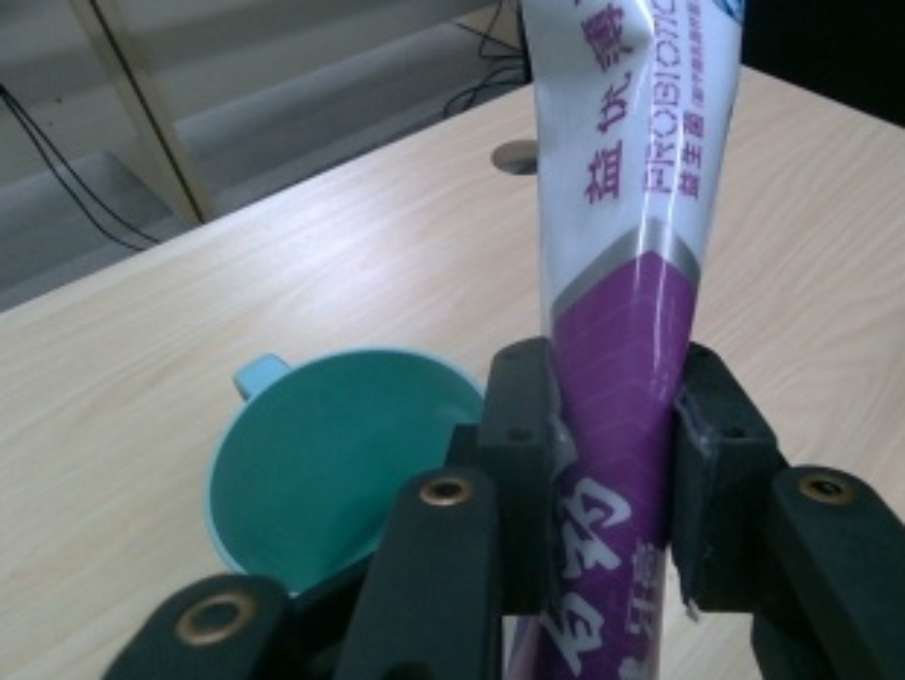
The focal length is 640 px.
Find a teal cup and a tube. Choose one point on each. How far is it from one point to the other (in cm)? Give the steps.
Teal cup: at (348, 418), depth ≈ 22.0 cm
Tube: at (632, 59), depth ≈ 9.3 cm
Difference in the image plane ≈ 10.4 cm
Depth difference = 22.0 − 9.3 = 12.7 cm
Straight-line distance = √(difference in the image plane² + depth difference²) = √(10.4² + 12.7²) = 16.4 cm
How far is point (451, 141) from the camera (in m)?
0.49
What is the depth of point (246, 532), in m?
0.18
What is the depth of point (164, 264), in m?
0.40
